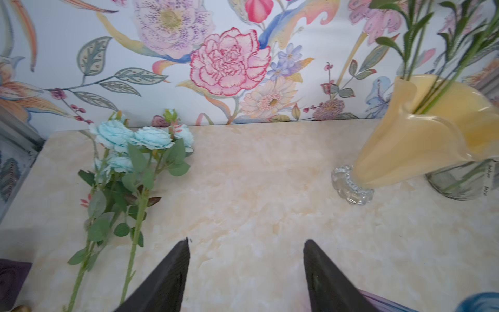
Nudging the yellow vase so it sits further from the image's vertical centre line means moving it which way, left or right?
right
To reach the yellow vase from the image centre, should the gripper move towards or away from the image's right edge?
towards
